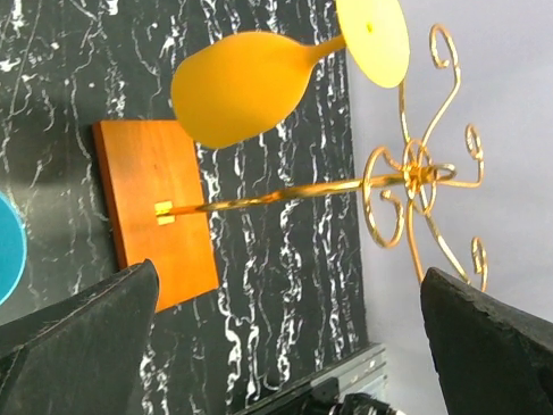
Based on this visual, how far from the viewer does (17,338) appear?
83 mm

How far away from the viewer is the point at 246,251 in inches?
25.14

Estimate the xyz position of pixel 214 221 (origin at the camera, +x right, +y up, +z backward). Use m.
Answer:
(-0.082, -0.018, -0.595)

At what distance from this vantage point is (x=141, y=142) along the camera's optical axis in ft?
1.616

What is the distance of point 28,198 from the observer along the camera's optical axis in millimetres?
417

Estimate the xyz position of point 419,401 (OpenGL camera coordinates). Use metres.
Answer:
(0.290, -0.393, -0.881)

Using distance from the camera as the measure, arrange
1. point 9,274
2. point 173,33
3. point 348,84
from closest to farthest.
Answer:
1. point 9,274
2. point 173,33
3. point 348,84

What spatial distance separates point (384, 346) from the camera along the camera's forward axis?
92.7cm

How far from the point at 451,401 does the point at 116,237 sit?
1.367 feet

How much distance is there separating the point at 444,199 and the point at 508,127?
168mm

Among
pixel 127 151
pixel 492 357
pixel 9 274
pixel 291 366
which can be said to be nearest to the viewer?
pixel 492 357

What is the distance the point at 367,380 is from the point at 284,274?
341 mm

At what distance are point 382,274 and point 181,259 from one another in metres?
0.510

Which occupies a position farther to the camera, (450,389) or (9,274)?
(9,274)

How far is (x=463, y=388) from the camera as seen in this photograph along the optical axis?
0.107 metres

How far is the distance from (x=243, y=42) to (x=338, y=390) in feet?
2.163

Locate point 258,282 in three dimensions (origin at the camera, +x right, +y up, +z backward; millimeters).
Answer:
(-26, -110, -653)

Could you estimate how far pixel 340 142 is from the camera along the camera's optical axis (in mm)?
871

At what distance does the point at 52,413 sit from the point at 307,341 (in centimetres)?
67.8

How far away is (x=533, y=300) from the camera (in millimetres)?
736

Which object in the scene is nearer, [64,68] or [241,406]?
[64,68]

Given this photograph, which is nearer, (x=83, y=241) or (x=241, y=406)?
(x=83, y=241)

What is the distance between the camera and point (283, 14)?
75.6 centimetres
